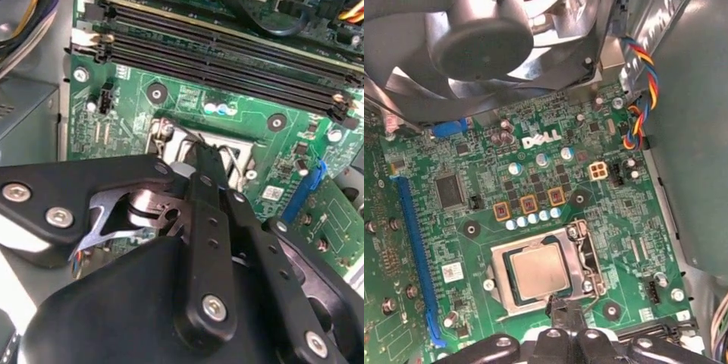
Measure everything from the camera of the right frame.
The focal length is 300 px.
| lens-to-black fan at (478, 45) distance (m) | 0.101 |
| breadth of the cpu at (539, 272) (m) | 0.033 |
